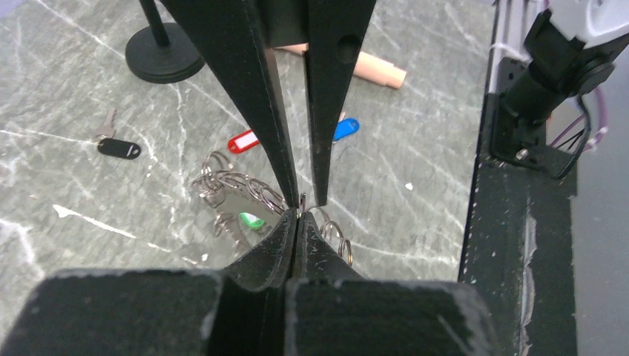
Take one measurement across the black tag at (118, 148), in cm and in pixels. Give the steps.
Real size: about 4.9 cm
Edges: (98, 144), (139, 152)
Apparent size = sqrt((139 - 98)^2 + (152 - 144)^2) = 42 px
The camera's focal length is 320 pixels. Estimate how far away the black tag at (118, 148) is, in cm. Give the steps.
Distance = focal length * real size / apparent size = 320 * 4.9 / 42 = 37.3 cm
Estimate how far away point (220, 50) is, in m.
0.09
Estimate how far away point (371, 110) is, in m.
0.44
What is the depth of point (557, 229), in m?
0.37
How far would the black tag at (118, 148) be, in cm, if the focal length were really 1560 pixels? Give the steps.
Distance = focal length * real size / apparent size = 1560 * 4.9 / 42 = 182.0 cm
